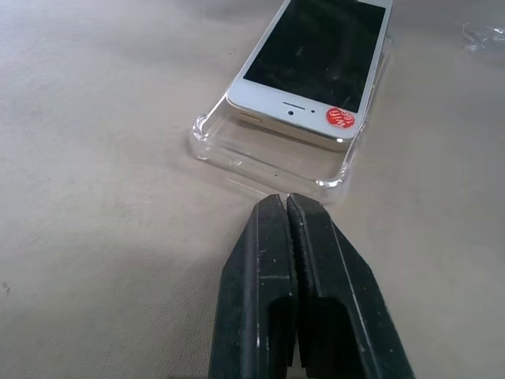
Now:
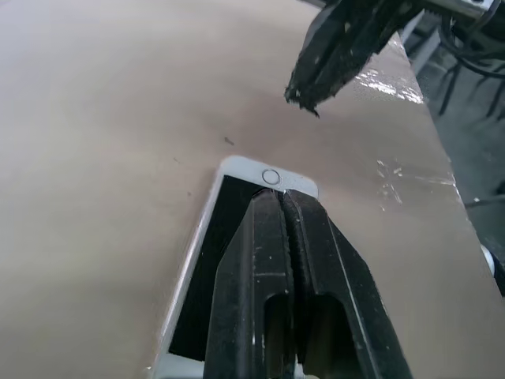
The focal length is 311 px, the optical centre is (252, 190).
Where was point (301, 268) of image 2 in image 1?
on the gripper
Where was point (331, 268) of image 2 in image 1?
on the gripper
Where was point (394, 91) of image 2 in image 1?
out of view
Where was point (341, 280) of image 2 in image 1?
on the gripper
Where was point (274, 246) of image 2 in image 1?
on the gripper
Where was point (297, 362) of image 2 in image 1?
on the gripper
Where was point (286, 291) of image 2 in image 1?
on the gripper
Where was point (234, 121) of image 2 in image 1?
out of view
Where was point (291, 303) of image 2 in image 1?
on the gripper
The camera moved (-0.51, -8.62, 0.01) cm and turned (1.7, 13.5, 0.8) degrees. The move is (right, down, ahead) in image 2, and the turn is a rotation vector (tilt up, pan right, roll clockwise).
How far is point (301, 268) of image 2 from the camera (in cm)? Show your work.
Same point in image 1: it moves with the camera, so can't triangulate
Depth ≈ 6.2 cm
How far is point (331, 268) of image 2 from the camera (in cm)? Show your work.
Same point in image 1: it moves with the camera, so can't triangulate
Depth ≈ 6.1 cm
